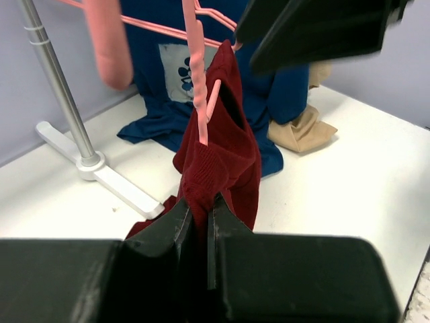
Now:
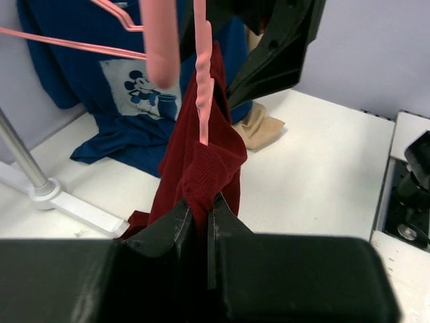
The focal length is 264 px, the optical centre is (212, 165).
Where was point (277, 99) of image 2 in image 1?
[332, 104]
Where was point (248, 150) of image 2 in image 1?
[293, 153]
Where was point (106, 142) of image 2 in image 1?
[152, 124]
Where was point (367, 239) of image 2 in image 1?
[419, 269]
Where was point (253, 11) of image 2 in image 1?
moved
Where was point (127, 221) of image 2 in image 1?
[162, 204]
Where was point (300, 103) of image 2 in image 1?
[357, 112]
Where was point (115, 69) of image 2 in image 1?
[172, 54]
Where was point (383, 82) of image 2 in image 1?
out of view
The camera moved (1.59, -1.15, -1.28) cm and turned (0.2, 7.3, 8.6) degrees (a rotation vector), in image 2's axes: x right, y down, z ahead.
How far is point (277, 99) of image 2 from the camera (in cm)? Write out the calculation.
Same point in image 1: (332, 104)
Lens distortion: small
Without the rotation = (332, 104) rotated by (-0.2, -7.3, -8.6) degrees = (284, 94)
Disparity in x = 284 − 277 = 7 px, too small to triangulate
Estimated depth ≈ 72.0 cm
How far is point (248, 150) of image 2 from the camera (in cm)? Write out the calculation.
Same point in image 1: (293, 153)
Lens distortion: small
Without the rotation = (293, 153) rotated by (-0.2, -7.3, -8.6) degrees = (255, 145)
Disparity in x = 255 − 248 = 7 px, too small to triangulate
Estimated depth ≈ 59.2 cm
